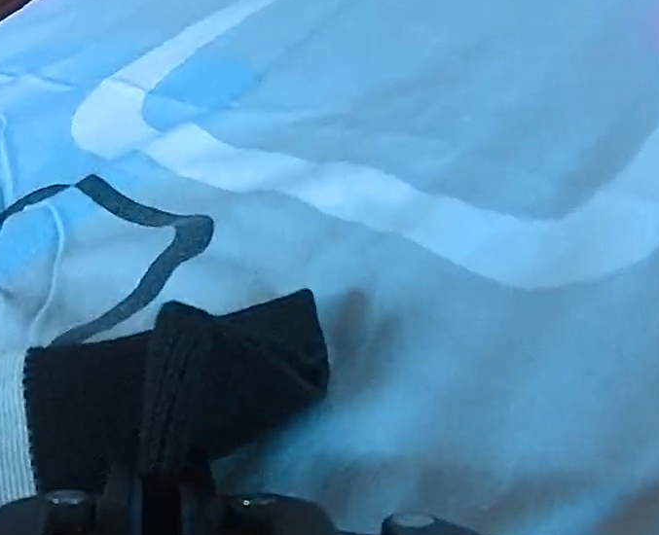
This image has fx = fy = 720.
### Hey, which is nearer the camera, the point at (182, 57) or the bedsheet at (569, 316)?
the bedsheet at (569, 316)

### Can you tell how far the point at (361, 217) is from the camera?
19.9 cm

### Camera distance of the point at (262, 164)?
22.7 cm

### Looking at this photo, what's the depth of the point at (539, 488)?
12.8 cm

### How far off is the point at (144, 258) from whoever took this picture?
20.3 cm

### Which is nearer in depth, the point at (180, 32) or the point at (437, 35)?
the point at (437, 35)

